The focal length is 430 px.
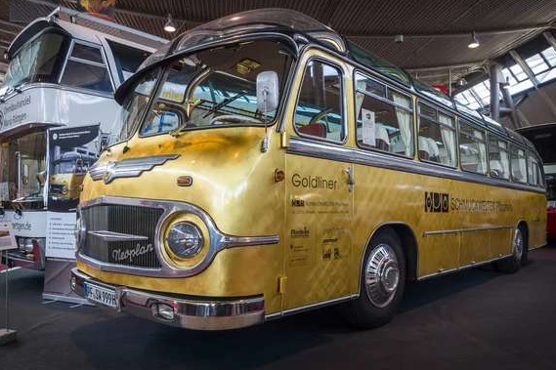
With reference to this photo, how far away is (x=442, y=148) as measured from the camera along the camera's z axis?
5.81 m

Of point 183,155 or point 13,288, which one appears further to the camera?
point 13,288

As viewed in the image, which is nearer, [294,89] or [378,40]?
[294,89]

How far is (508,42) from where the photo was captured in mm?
19462

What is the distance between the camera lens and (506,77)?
2323 cm

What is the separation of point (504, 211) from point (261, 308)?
20.4 ft

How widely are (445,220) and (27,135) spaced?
21.1ft

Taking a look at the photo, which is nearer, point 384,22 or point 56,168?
point 56,168

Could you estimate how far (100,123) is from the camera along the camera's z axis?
655 centimetres

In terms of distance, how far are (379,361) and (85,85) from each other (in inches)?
233

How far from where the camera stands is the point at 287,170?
337 centimetres

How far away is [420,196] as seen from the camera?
16.8 ft

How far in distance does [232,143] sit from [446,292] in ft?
16.1

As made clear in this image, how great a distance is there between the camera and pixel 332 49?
12.8ft

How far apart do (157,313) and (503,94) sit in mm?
25548

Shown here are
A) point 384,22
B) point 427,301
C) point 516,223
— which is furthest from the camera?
point 384,22

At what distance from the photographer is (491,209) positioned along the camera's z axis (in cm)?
709

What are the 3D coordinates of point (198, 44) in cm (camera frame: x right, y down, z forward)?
(-70, -124, 375)

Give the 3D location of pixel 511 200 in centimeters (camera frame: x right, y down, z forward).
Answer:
(437, 29, 802)

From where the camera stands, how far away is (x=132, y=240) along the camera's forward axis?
10.9ft

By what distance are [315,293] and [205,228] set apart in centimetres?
118

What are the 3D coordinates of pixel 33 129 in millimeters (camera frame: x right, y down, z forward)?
(-3733, -851, 6493)

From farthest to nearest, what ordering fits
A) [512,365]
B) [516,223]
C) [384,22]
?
[384,22] → [516,223] → [512,365]
